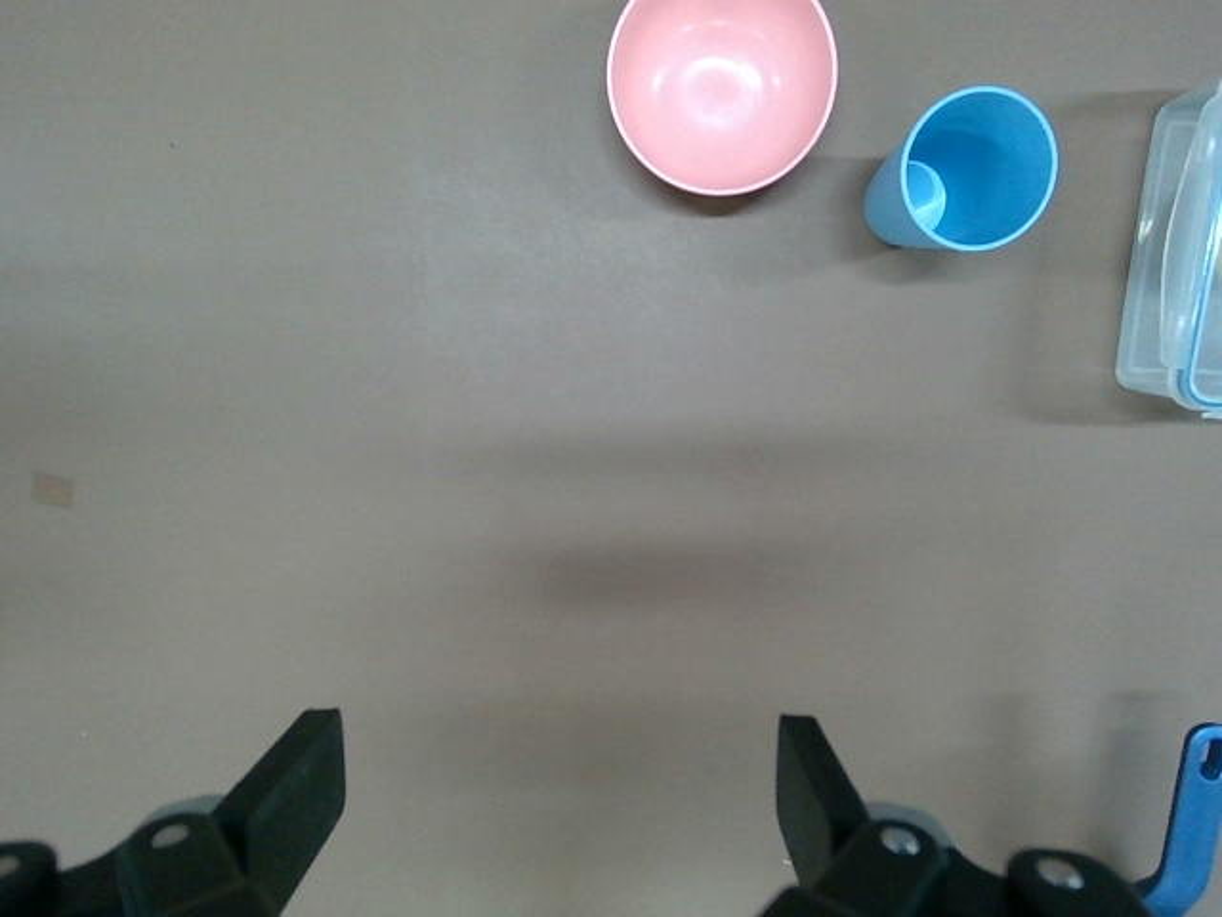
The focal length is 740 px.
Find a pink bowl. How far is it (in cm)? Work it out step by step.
Location: (718, 85)
Edges: (610, 97), (833, 97)
Span in pixels = 833 - 610 = 223 px
Physical span ≈ 13.2 cm
Distance = focal length × physical span / span in pixels = 740 × 13.2 / 223 = 43.8 cm
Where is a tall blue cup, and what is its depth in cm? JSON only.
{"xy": [969, 180], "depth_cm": 46.0}
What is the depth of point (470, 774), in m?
0.57
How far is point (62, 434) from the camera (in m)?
0.52
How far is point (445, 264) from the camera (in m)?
0.50
